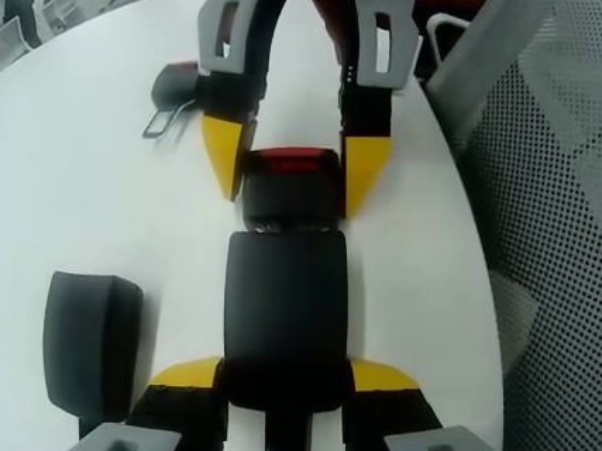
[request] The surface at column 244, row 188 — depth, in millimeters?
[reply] About 151 millimeters.
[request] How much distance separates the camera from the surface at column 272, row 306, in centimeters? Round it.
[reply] About 11 centimeters.
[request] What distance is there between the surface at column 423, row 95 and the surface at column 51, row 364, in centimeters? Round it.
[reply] About 32 centimeters.
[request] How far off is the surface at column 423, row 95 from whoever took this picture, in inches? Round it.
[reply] About 9 inches.
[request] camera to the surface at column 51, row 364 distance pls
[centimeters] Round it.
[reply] About 10 centimeters.
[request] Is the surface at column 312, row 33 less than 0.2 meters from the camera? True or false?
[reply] False.
